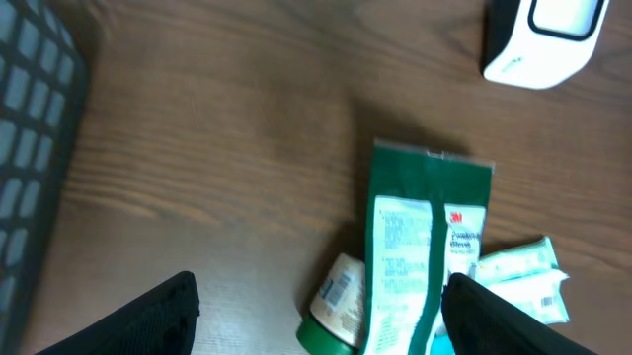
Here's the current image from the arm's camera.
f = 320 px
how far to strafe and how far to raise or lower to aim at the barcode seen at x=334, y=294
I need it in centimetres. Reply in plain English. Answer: I'd say 1.4 centimetres right and 12.9 centimetres down.
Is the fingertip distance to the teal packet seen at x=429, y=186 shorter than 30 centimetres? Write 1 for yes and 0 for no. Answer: 1
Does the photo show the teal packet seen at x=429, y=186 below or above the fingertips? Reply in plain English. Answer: The teal packet seen at x=429, y=186 appears above the fingertips in the photo.
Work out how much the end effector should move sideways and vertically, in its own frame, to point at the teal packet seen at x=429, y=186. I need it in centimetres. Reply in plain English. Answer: It's 9.2 centimetres right and 5.1 centimetres down.
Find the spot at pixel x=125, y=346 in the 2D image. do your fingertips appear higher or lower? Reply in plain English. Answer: In the 2D image, the fingertips appear higher than the spot at pixel x=125, y=346.
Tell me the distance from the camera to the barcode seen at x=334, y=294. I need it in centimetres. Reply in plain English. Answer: 26.2 centimetres or so.
